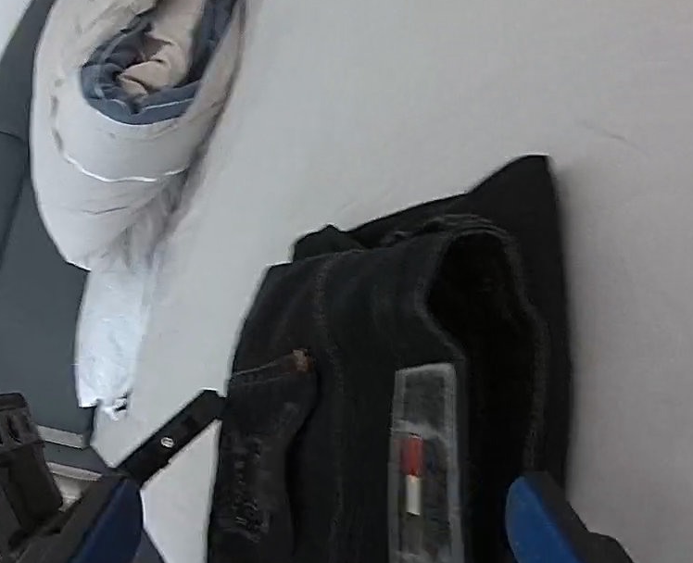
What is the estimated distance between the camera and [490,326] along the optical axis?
0.177 metres

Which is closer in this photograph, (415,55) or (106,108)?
(415,55)

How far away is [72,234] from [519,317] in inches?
41.31

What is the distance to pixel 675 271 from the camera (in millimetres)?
141

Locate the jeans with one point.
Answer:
(367, 424)

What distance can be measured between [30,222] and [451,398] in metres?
1.730

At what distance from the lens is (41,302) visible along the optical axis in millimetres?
1533

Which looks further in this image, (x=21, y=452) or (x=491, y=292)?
(x=21, y=452)

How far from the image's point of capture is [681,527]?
0.119m

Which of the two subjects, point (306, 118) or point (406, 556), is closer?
point (406, 556)

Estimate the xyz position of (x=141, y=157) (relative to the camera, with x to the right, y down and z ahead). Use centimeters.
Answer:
(-33.4, -20.7, 87.2)

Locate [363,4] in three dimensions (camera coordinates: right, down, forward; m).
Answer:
(0.016, -0.228, 0.424)

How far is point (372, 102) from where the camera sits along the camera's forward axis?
363 mm

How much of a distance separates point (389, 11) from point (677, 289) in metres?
0.311

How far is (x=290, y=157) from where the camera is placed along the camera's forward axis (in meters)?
0.488

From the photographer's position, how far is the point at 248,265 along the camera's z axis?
0.516 m

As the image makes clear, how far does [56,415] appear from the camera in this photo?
1501 mm

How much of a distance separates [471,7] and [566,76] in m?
0.104
